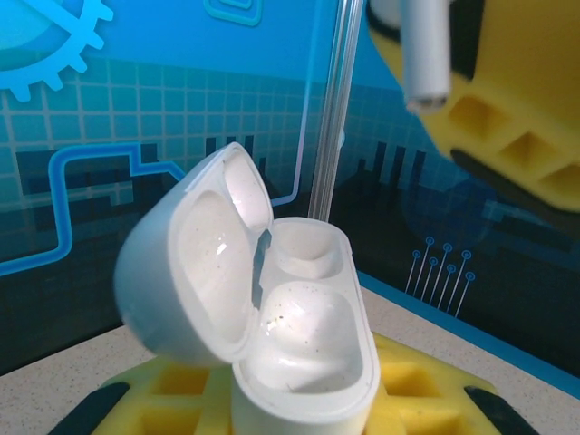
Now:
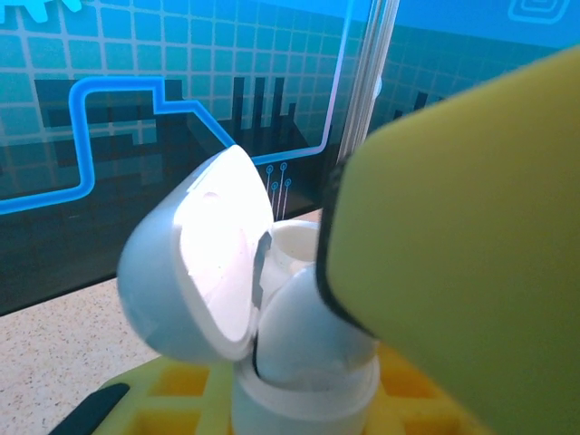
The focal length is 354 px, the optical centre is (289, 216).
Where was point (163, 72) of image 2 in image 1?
[139, 138]
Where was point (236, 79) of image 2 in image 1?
[208, 139]
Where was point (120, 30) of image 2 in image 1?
[98, 103]
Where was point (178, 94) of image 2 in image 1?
[153, 157]
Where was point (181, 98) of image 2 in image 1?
[157, 160]
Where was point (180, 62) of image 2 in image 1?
[155, 128]
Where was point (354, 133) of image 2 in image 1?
[323, 181]
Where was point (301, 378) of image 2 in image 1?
moved
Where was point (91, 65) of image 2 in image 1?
[70, 136]
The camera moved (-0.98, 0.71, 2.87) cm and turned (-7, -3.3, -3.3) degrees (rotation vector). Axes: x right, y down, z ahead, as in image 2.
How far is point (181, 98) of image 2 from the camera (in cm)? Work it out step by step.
In image 1: (157, 160)
Lens distortion: small
With the camera's turn undone = (157, 160) rotated by (7, 3.3, 3.3) degrees = (181, 109)
Shift in y = 109 - 98 = 11 px
Pixels from centre = 109 - 216 = -107 px
Depth = (focal length · move down - pixels from centre · move ahead) / shift = (354 · 0.71 - (-107) · 2.87) / 11 = (251.34 - (-307.09)) / 11 = 558.43 / 11 = 50.8 cm
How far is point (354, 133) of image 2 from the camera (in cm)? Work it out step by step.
In image 1: (323, 181)
Lens distortion: small
With the camera's turn undone = (323, 181) rotated by (7, 3.3, 3.3) degrees = (348, 139)
Shift in x = 348 - 354 = -6 px, too small to triangulate
Depth ≈ 78.6 cm
